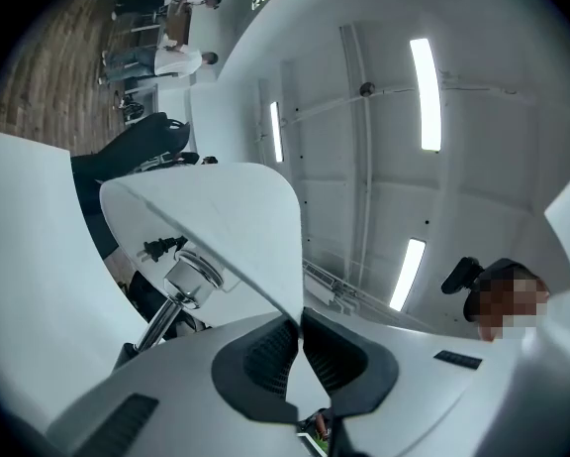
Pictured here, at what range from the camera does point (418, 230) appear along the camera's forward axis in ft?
6.098

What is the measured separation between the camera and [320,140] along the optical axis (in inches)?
106.70

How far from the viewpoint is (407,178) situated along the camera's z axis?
5.829 ft

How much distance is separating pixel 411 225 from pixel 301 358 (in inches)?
120.52

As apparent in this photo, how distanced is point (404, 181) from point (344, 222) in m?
1.332

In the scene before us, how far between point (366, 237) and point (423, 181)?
51.20 inches

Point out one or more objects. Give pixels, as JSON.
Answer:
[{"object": "lampshade", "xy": [266, 246]}]

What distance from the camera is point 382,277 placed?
254.2cm

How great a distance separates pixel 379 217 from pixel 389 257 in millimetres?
773

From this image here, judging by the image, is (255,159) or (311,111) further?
(255,159)

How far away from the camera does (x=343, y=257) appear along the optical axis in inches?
121.34

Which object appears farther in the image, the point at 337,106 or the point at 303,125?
the point at 303,125

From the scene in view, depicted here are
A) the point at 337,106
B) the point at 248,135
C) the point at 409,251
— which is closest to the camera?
the point at 409,251

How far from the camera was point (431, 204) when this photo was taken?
1.586m

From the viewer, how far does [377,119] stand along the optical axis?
1.782 m

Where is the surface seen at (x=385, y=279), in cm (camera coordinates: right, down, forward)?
(198.0, 99.9, 249.9)

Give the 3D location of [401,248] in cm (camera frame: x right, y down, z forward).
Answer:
(199.9, 33.1, 214.0)

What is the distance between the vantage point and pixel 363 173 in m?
2.257
